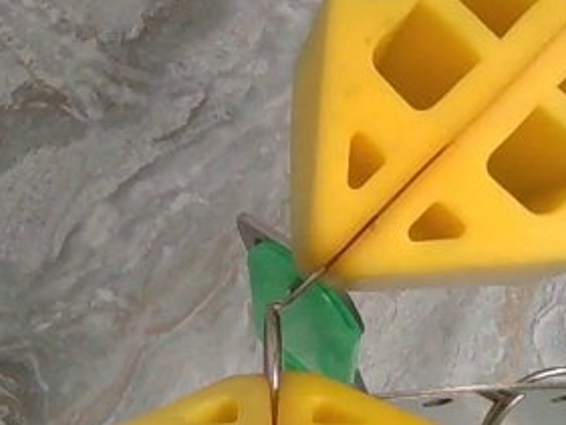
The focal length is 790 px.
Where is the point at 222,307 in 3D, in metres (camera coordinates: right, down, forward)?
(-0.029, 0.044, 0.379)

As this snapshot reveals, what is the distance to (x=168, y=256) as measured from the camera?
38.9 cm

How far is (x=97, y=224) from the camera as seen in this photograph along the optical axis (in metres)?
0.396

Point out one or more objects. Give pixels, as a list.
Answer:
- keyring (272,347)

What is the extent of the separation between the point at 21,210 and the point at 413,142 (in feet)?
1.103

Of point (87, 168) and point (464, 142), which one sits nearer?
point (464, 142)

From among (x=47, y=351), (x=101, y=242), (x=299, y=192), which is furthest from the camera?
(x=101, y=242)

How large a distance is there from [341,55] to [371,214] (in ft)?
0.065

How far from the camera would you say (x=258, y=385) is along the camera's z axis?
0.292 feet

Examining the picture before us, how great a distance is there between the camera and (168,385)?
1.188ft

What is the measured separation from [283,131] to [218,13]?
9.1 cm

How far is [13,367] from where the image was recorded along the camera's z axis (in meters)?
0.363

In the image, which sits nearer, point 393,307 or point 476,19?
point 476,19

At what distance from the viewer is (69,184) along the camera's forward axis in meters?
0.405

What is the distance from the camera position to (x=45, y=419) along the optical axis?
13.93 inches

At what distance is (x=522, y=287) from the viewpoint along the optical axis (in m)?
0.387

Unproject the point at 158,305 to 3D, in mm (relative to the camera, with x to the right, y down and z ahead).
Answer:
(-59, 43, 378)
